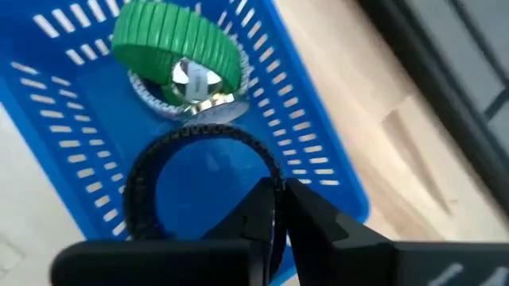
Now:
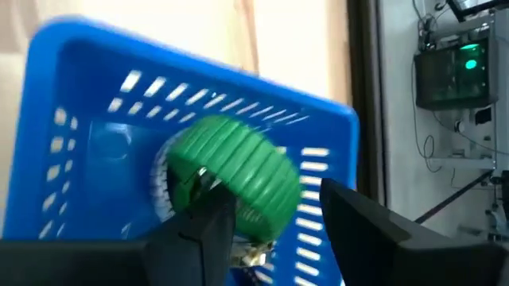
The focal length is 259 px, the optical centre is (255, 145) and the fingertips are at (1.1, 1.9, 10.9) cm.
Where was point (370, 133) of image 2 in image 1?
out of view
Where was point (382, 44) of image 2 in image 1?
out of view
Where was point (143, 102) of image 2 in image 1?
[86, 43]
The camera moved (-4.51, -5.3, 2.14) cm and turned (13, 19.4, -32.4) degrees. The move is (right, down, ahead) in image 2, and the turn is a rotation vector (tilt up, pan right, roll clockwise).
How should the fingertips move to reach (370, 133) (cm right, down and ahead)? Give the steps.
In image 1: out of view, so can't triangulate
Depth: about 20.5 cm
Right of the camera = (x - centre x) * depth / focal length = (370 - 255) * 20.5 / 259 = 9.1 cm
Down from the camera = (y - centre y) * depth / focal length = (133 - 145) * 20.5 / 259 = -0.9 cm
Offset = (right, down, depth) - fingertips = (9.1, -0.9, 20.5) - (1.1, 1.9, 10.9) = (8.0, -2.8, 9.6) cm
Is that point where the fingertips would close? no
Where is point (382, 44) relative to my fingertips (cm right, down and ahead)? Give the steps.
In image 1: out of view, so can't triangulate
Depth: about 20.4 cm
Right of the camera: about 10.2 cm
Down from the camera: about -8.0 cm
Offset = (right, down, depth) - fingertips = (10.2, -8.0, 20.4) - (1.1, 1.9, 10.9) = (9.1, -9.9, 9.5) cm
Is that point where the fingertips would close? no
